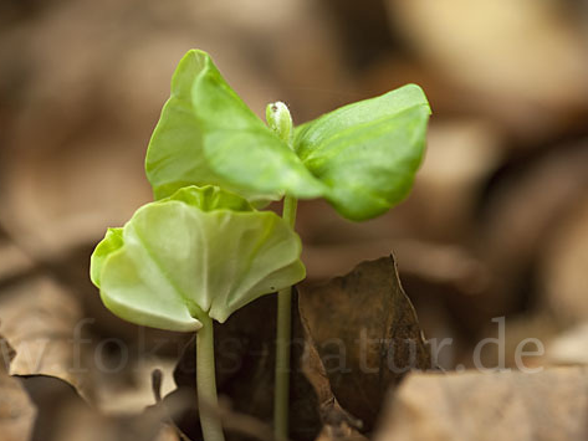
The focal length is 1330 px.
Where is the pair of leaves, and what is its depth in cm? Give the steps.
Location: (297, 167)
Endpoints: (153, 134), (422, 157)
Size in pixels = √((422 - 153)² + (157 - 134)²) = 270 px
Actual size ≈ 4.2 cm
Distance = focal length · actual size / size in pixels = 1330 · 4.2 / 270 = 20.7 cm
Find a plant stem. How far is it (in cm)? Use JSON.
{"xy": [282, 359], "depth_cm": 23.4}
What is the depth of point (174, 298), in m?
0.217
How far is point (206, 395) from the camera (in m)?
0.224
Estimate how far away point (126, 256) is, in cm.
21.4
